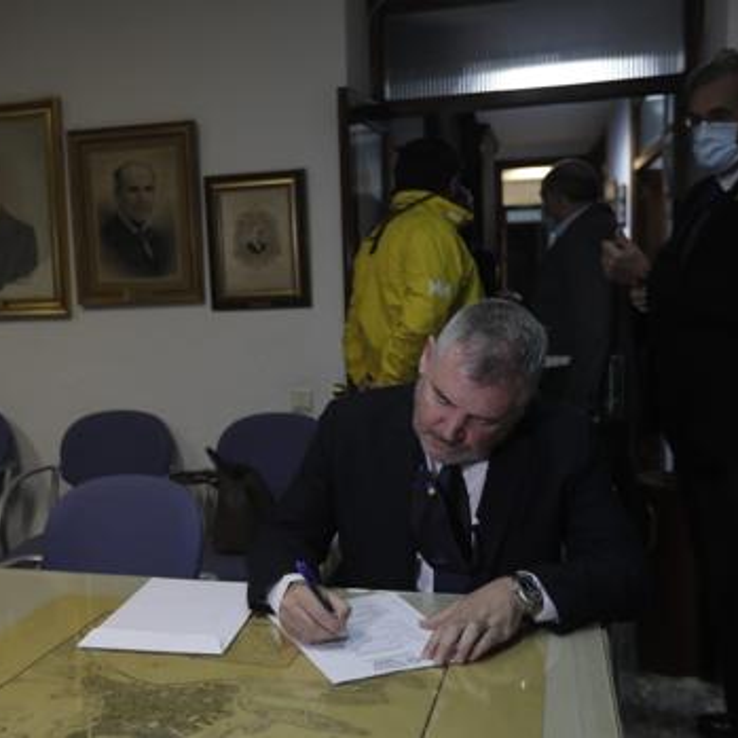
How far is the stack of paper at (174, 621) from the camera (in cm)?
155.4
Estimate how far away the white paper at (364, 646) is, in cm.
141.4
